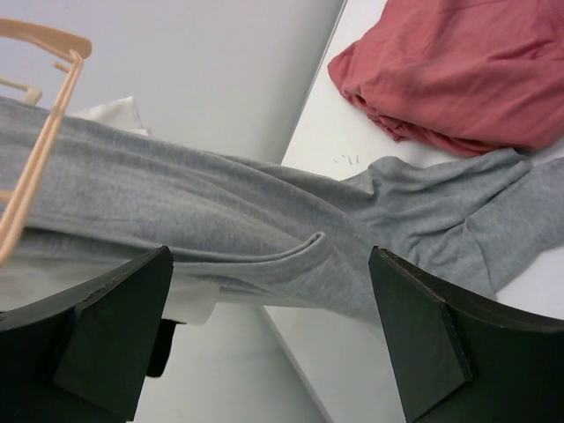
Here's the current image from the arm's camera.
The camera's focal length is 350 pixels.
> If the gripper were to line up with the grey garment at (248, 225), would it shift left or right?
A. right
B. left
B.
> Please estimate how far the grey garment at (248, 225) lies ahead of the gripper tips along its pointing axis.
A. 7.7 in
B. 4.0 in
B.
